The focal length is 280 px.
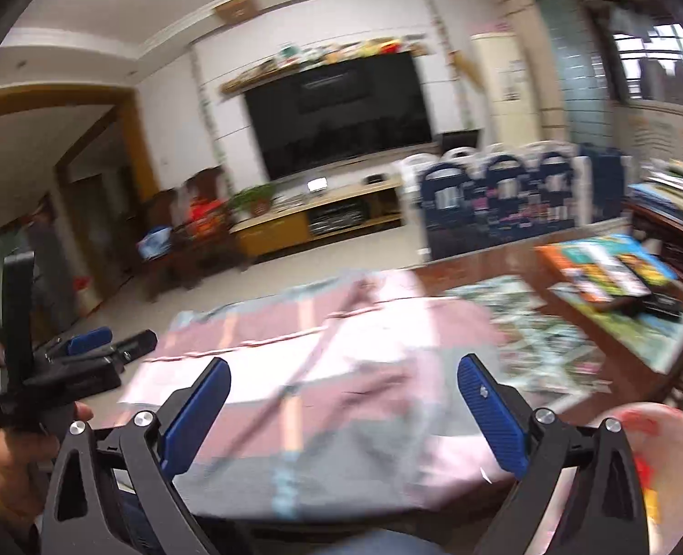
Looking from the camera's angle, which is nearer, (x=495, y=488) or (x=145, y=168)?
(x=495, y=488)

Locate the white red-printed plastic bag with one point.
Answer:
(661, 477)

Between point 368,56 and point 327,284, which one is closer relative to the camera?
point 327,284

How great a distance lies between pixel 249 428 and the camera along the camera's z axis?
0.35m

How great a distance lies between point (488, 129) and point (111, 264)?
5.47m

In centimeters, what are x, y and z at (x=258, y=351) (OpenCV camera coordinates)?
(-16.3, 14.4, 52.2)

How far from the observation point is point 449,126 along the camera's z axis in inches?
90.65

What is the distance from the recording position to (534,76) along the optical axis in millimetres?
1643

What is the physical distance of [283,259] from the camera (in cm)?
243.4

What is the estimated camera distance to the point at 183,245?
235.1 cm

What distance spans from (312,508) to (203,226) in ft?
8.25

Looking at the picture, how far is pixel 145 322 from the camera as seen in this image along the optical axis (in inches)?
83.49

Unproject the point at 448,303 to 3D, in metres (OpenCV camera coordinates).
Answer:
(0.198, 0.047, 0.495)

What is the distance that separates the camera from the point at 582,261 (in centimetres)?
41.5

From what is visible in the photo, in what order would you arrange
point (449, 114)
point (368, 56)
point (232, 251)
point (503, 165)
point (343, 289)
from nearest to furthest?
point (343, 289), point (503, 165), point (368, 56), point (449, 114), point (232, 251)

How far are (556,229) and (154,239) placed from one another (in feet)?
11.29

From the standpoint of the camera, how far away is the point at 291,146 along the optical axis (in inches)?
95.26

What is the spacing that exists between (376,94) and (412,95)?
1.099 feet
